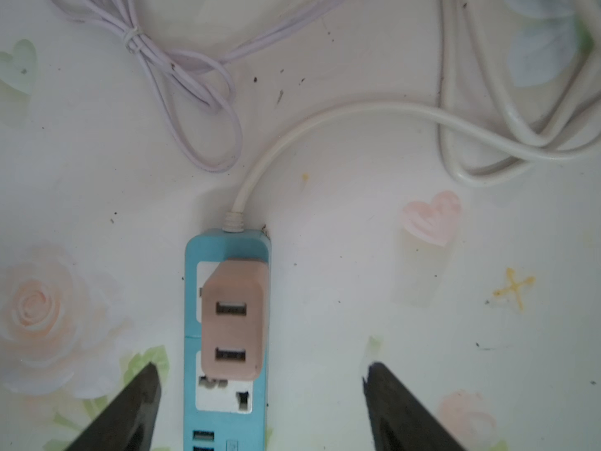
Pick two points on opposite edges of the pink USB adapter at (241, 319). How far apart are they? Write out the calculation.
Physical size ≈ 2.8 cm
Edge pixels: (201, 318), (267, 320)
Apparent size = sqrt((267 - 201)^2 + (320 - 318)^2) = 66 px
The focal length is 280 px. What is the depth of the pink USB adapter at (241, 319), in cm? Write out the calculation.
Depth = focal length * physical size / apparent size = 280 * 2.8 / 66 = 11.9 cm
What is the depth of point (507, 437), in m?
0.186
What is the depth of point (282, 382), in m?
0.194
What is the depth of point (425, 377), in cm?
18.8
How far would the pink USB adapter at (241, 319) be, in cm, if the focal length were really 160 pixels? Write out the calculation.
Depth = focal length * physical size / apparent size = 160 * 2.8 / 66 = 6.8 cm
